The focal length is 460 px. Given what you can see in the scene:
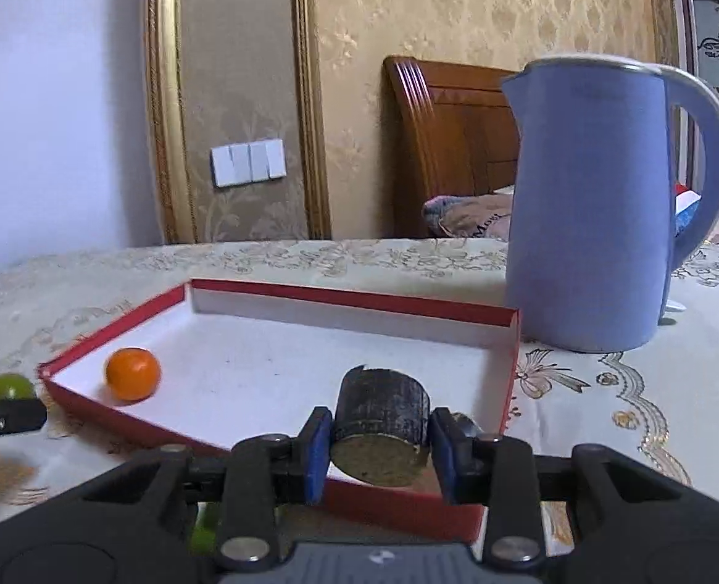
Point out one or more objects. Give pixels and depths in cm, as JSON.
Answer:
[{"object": "dark cylindrical chunk", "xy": [381, 408], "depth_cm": 12.7}, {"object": "tomato", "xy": [10, 388], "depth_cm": 19.5}, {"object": "tall blue kettle", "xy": [590, 210], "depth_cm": 31.1}]

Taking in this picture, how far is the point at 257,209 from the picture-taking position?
1.071 m

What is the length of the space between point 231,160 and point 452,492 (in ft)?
3.327

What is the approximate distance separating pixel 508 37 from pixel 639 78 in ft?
4.571

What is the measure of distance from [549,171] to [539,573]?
0.330 m

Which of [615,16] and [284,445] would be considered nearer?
[284,445]

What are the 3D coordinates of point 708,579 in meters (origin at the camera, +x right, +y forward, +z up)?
(0.045, 0.038, -0.037)

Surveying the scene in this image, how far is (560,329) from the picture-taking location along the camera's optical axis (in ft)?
1.124

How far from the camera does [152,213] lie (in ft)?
3.335

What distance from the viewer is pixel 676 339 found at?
1.087ft

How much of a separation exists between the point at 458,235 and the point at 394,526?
94.4 centimetres

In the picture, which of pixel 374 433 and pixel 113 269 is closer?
pixel 374 433

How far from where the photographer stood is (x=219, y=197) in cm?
101.0

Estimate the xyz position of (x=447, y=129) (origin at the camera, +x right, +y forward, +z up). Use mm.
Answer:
(244, 1230, 460)

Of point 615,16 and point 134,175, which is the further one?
point 615,16

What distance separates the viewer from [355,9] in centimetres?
109.3

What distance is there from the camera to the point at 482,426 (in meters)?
0.259

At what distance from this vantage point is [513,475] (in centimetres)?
7.9
